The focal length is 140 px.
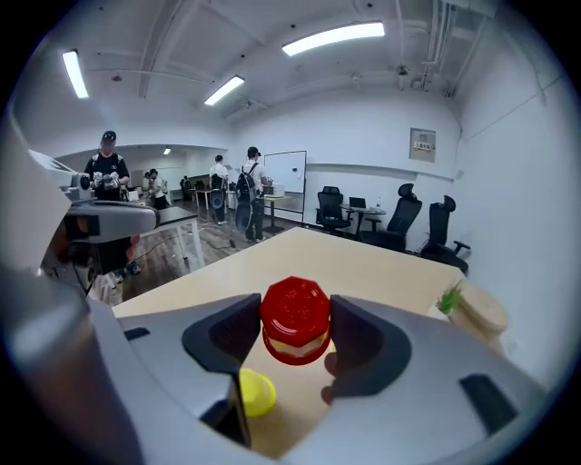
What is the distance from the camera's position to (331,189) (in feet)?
8.514

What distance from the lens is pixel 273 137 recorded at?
3052 mm

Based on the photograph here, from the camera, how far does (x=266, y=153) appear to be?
3.291m

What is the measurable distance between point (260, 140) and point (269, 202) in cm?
177.7

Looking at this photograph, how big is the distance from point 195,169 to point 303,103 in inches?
175.54

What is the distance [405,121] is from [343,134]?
3.745 feet

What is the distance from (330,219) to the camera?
8.101 feet

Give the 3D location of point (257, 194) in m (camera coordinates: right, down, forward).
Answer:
(-0.609, -0.523, 2.039)

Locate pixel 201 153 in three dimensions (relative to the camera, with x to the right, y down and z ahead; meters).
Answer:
(-3.497, -2.757, 4.084)

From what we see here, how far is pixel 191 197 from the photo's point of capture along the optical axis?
463.8 cm

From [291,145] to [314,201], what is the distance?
139.6 cm

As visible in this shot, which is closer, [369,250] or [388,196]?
[369,250]

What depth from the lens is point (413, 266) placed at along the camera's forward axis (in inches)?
19.23

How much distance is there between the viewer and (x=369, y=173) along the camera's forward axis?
2230mm

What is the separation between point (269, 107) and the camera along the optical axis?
9.292 ft

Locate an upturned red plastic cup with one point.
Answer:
(295, 314)

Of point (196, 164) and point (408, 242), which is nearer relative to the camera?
point (408, 242)
